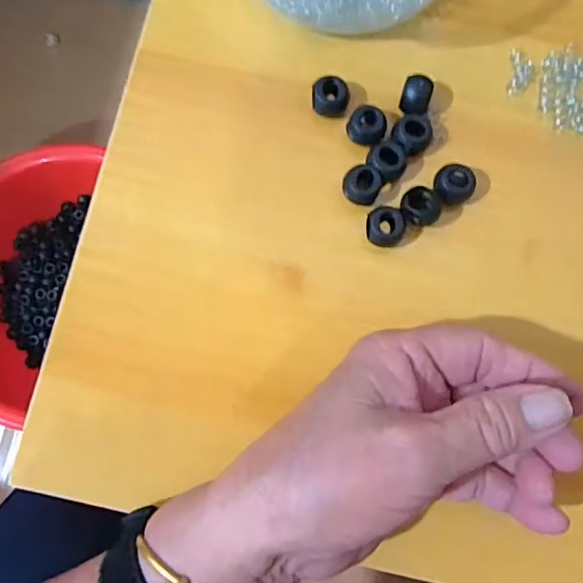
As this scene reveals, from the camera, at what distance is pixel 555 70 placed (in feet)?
0.816

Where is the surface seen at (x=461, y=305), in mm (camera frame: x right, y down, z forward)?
(73, 6, 232)

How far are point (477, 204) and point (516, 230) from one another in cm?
2.1

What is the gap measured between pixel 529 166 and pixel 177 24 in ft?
0.577

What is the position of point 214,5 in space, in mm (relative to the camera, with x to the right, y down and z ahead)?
(-37, -137, 258)

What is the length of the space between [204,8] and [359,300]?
0.158 m

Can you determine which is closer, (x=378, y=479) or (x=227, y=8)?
(x=378, y=479)

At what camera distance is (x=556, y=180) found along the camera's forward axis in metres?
0.243

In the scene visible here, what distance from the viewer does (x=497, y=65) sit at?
25.1cm

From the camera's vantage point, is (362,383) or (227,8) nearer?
(362,383)

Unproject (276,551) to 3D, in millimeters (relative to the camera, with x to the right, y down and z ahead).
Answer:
(-5, 79, 163)

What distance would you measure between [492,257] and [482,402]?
0.088m

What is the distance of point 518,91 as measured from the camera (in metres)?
0.249

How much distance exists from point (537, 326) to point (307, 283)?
0.101 meters

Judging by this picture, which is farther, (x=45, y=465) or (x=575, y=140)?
(x=575, y=140)

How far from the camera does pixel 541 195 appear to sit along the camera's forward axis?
9.50 inches

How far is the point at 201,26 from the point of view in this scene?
10.10 inches

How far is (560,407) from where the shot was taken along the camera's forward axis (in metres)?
0.166

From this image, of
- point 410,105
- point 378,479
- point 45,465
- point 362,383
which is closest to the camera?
point 378,479

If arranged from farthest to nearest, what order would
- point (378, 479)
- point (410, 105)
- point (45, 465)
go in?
1. point (410, 105)
2. point (45, 465)
3. point (378, 479)

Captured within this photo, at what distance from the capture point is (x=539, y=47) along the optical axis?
0.251 m

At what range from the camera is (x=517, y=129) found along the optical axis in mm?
247

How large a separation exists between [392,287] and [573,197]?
0.301 ft
